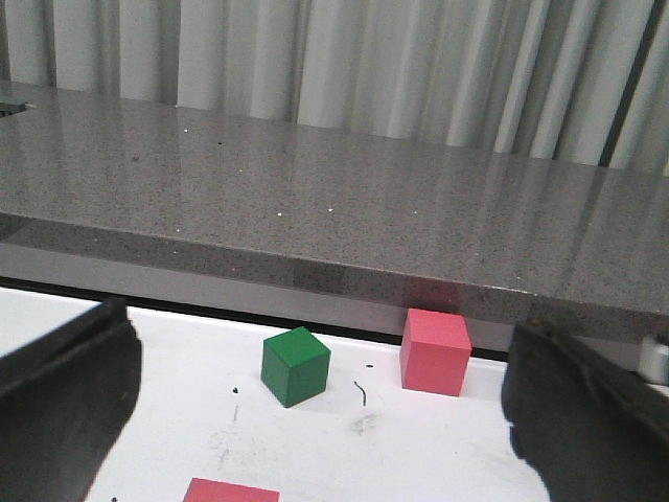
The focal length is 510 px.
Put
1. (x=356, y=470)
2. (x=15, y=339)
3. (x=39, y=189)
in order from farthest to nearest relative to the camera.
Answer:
(x=39, y=189) → (x=15, y=339) → (x=356, y=470)

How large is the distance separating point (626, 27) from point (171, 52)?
94.3 centimetres

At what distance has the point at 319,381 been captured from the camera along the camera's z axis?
0.50 meters

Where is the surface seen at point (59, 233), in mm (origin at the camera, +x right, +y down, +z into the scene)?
(-314, 7, 587)

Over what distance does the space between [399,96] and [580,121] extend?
390 millimetres

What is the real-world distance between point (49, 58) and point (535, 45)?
42.62 inches

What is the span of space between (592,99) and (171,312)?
3.075ft

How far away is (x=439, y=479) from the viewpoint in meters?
0.44

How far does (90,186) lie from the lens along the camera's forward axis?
68.1 centimetres

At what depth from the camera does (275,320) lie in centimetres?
61.2

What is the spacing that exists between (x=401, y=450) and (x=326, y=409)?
0.08m

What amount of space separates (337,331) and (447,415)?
162 millimetres

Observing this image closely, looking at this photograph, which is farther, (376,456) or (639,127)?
(639,127)

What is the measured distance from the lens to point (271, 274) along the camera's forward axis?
1.911ft

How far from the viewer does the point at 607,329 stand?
56.4 centimetres

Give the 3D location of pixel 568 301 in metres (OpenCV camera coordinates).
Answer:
(0.249, 0.079, 0.553)

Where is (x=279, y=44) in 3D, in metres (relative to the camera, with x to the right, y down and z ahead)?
(-0.119, -0.391, 1.099)

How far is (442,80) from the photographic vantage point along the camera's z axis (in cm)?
111.1

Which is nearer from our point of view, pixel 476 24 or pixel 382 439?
pixel 382 439

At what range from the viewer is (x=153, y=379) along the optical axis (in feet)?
1.66

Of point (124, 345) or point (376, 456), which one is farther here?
point (376, 456)

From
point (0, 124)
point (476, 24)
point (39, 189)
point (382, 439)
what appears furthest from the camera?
point (476, 24)

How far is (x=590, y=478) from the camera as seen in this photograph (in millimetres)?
76
